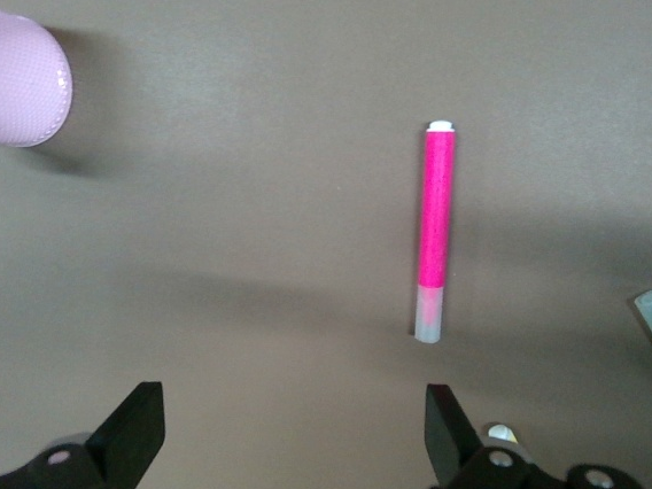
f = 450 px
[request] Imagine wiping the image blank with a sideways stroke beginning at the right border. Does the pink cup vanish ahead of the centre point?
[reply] No.
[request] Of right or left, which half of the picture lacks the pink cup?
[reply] Right.
